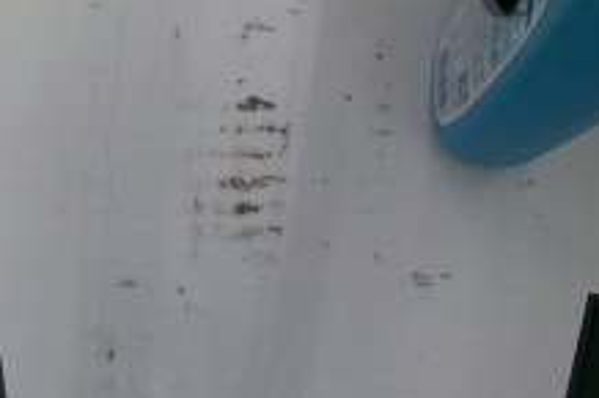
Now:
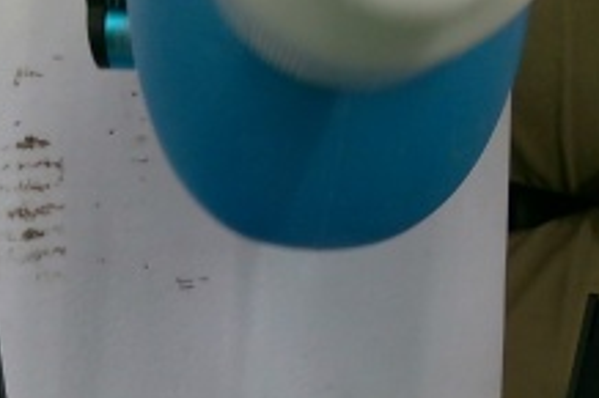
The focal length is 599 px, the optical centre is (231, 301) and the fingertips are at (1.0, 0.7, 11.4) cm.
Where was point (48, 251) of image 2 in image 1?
[261, 229]
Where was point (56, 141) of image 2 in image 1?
[283, 104]
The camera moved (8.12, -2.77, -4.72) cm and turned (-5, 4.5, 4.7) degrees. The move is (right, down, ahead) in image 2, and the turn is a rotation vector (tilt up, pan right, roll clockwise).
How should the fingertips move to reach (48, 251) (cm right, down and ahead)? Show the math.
Match in image 1: (261, 229)
Lens distortion: small
Without the rotation = (261, 229) rotated by (5, -4.5, -4.7) degrees = (206, 175)
Shift in x = 206 - 48 = 158 px
Pixels from centre = 206 - 231 = -25 px
Depth = (focal length * move right - pixels from centre * move ahead) / shift = (599 * 8.12 - (-25) * (-4.72)) / 158 = (4863.88 - 118) / 158 = 4745.88 / 158 = 30.0 cm
Right of the camera = (x - centre x) * depth / focal length = (48 - 231) * 30.0 / 599 = -9.2 cm
Down from the camera = (y - centre y) * depth / focal length = (251 - 301) * 30.0 / 599 = -2.5 cm
From the fingertips = (right, down, depth) - fingertips = (-9.2, -2.5, 30.0) - (1.0, 0.7, 11.4) = (-10.2, -3.2, 18.6) cm
If I closed now, would that point be between the fingertips? no
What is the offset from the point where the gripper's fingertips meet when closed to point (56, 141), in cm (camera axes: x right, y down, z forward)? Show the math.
Match in image 1: (283, 104)
Lens distortion: small
Without the rotation = (283, 104) rotated by (5, -4.5, -4.7) degrees = (218, 43)
Shift in x = 218 - 56 = 162 px
Pixels from centre = 218 - 231 = -13 px
Depth = (focal length * move right - pixels from centre * move ahead) / shift = (599 * 8.12 - (-13) * (-4.72)) / 162 = (4863.88 - 61.36) / 162 = 4802.52 / 162 = 29.6 cm
Right of the camera = (x - centre x) * depth / focal length = (56 - 231) * 29.6 / 599 = -8.6 cm
Down from the camera = (y - centre y) * depth / focal length = (141 - 301) * 29.6 / 599 = -7.9 cm
From the fingertips = (right, down, depth) - fingertips = (-8.6, -7.9, 29.6) - (1.0, 0.7, 11.4) = (-9.6, -8.6, 18.2) cm
If I closed now, would that point be between the fingertips? no
